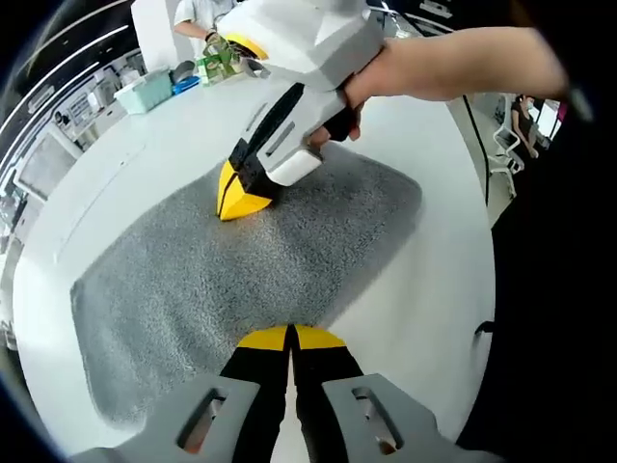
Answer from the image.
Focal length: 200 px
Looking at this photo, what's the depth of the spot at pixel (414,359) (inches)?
The camera is 4.1 inches from the spot at pixel (414,359).
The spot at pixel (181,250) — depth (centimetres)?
About 15.3 centimetres.
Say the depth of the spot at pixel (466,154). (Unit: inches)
That's 9.1 inches.
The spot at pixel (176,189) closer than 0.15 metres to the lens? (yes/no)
no
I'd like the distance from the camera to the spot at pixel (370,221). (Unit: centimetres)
16.2 centimetres from the camera.
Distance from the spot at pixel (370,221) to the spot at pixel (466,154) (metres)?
It's about 0.254 metres.
